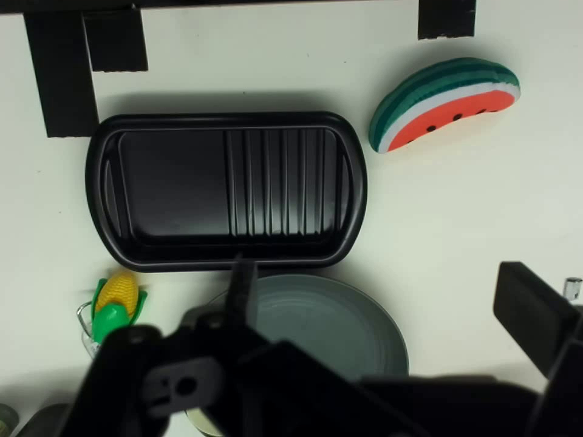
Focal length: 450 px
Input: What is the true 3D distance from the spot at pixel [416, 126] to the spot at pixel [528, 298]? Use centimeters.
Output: around 27.2 centimeters
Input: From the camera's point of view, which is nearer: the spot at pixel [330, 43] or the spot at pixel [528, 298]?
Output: the spot at pixel [528, 298]
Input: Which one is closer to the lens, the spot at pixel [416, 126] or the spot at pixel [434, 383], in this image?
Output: the spot at pixel [434, 383]
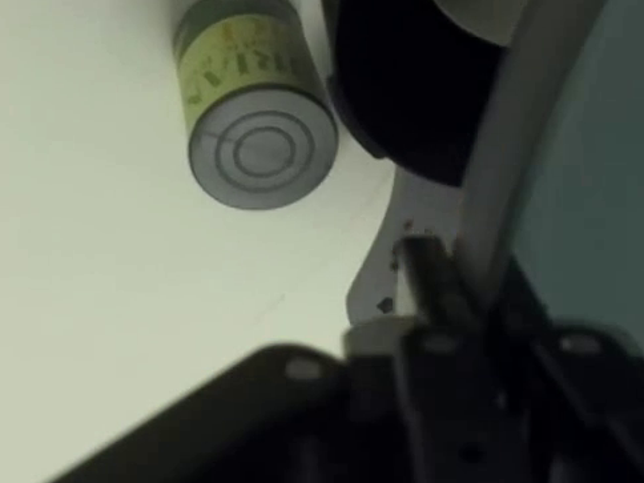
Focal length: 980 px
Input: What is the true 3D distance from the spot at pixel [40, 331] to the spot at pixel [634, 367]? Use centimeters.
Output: around 30.6 centimeters
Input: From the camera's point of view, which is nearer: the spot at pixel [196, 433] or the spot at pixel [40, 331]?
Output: the spot at pixel [196, 433]
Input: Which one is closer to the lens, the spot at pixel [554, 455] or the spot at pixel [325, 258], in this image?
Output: the spot at pixel [554, 455]
